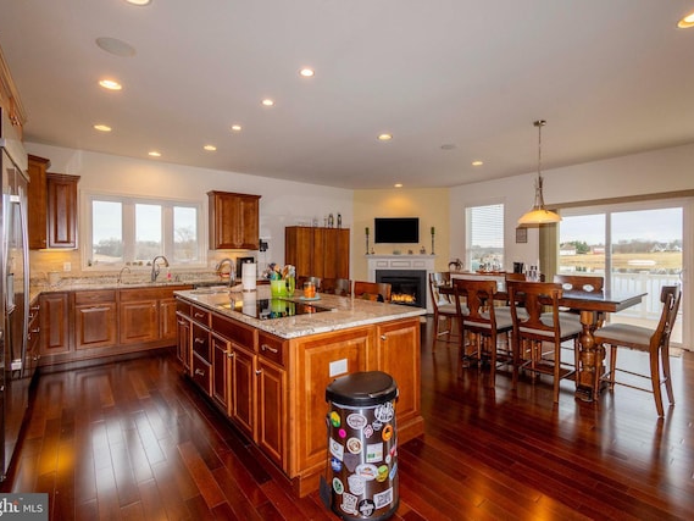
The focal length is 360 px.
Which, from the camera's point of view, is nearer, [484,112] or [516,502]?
[516,502]

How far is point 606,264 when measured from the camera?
5.51 m

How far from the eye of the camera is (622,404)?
308 cm

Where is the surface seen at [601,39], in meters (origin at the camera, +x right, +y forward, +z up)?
(1.66, 2.31, 1.44)

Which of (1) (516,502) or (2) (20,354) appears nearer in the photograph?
(1) (516,502)

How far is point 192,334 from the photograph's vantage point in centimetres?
346

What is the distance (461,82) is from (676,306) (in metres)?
2.57

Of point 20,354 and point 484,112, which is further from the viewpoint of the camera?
point 484,112

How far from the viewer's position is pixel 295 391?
6.57 ft

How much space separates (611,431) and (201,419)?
123 inches

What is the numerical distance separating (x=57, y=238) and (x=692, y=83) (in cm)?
682

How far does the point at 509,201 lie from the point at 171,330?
606 cm

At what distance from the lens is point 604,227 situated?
18.1 feet

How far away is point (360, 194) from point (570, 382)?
5.47m

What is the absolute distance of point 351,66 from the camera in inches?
107

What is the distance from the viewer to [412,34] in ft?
7.58

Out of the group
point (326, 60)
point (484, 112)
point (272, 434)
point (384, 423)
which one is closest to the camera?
point (384, 423)

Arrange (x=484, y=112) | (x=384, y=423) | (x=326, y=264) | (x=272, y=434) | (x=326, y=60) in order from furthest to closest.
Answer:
(x=326, y=264) > (x=484, y=112) > (x=326, y=60) > (x=272, y=434) > (x=384, y=423)

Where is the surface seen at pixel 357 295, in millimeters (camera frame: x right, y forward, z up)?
(108, 3467, -340)

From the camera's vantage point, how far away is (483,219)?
7.17 m

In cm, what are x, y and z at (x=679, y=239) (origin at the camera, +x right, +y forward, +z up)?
(454, 483, 28)

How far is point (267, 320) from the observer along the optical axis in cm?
225

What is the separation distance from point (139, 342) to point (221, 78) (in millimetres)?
3558
